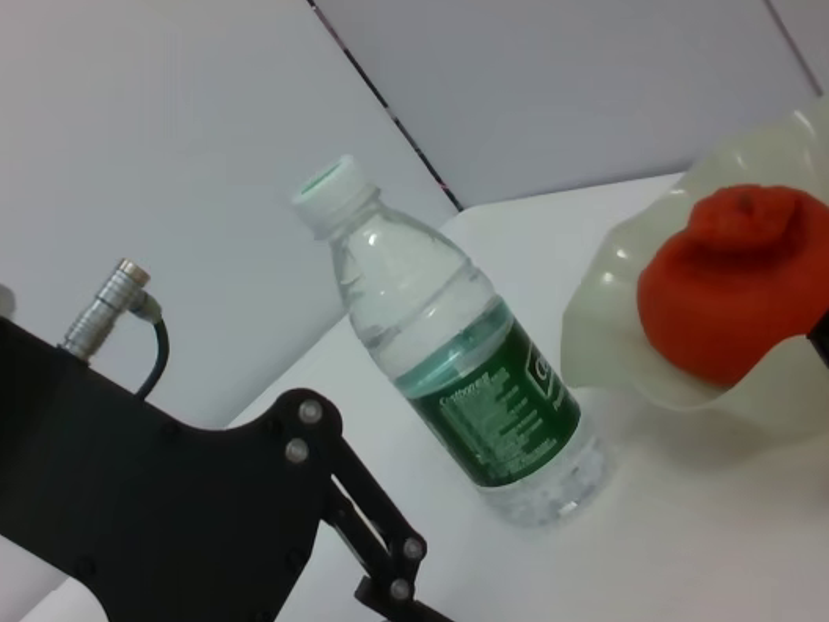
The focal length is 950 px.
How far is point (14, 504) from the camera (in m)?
0.226
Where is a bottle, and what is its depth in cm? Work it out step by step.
Position in the image: (429, 318)
Opposite edges: (323, 171), (569, 511)
Span in pixels = sqrt((569 - 323)**2 + (511 - 171)**2) = 420 px
Actual span ~ 17.8 cm
Distance from the camera = focal length * actual span / span in pixels = 950 * 17.8 / 420 = 40.3 cm
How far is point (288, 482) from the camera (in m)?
0.234
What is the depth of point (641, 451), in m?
0.415
